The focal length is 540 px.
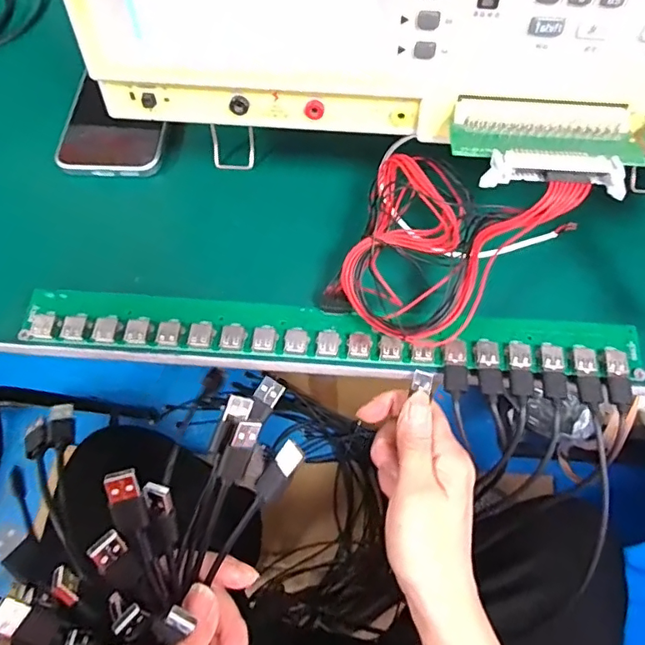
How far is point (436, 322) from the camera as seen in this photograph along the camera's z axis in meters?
0.32

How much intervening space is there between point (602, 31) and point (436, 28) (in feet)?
0.27

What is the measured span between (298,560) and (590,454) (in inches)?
21.24

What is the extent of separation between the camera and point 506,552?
0.54 meters

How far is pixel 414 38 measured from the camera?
10.01 inches

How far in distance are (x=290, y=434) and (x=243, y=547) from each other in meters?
0.21

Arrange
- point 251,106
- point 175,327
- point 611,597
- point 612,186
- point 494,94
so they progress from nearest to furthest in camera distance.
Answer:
point 612,186, point 494,94, point 251,106, point 175,327, point 611,597

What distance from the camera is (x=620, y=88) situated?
26.3cm

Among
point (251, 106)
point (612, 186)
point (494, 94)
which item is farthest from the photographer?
point (251, 106)

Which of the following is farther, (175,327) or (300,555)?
(300,555)

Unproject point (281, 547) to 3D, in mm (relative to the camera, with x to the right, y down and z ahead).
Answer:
(-69, 396, 1030)

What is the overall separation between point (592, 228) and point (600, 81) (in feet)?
0.46

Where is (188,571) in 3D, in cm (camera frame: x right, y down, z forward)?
(-6.5, 12.1, 28.8)

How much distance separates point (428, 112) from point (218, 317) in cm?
18.4

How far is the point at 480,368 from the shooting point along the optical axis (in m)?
0.33

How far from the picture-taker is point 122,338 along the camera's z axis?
351 mm

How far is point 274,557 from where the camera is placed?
3.344ft

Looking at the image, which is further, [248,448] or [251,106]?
[251,106]

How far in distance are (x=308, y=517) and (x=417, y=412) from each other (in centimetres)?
78.0

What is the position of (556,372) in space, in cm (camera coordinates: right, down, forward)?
(14.4, 2.9, 32.7)

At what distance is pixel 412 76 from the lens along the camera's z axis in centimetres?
27.3

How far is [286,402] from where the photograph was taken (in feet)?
3.64
